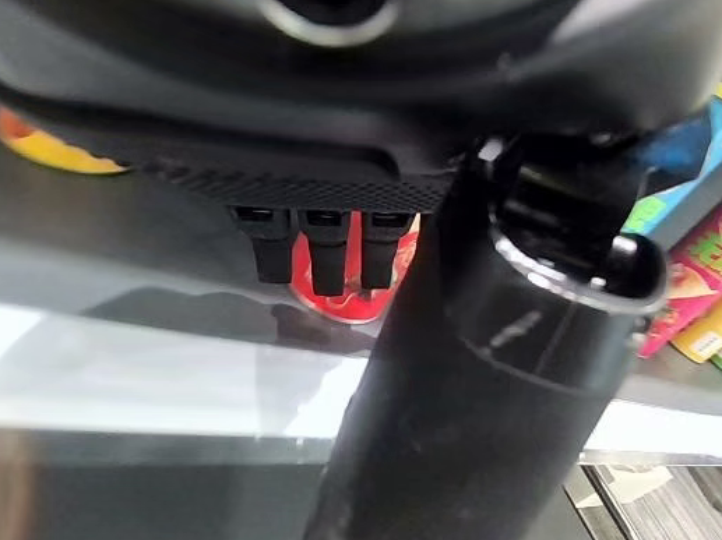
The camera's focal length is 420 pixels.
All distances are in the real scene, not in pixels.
Compute the norm of the vector from point (488, 417) to point (390, 533). Tell me briefly.
My estimate is 3.3 centimeters.
Estimate the camera's range to point (488, 417). Tell me briefly.
6.0 centimeters.
Depth of point (412, 275) from the viewer? Tell me briefly.
Roughly 6.9 centimeters.
quick check: point (698, 233) or point (390, 533) closer to cam? Tell me briefly.
Point (390, 533).
depth of point (252, 159)
Tell me briefly.
About 6.5 centimeters from the camera.
I'd like the distance from the camera to point (326, 31). Tell me briefly.
Somewhere near 4.7 centimeters.
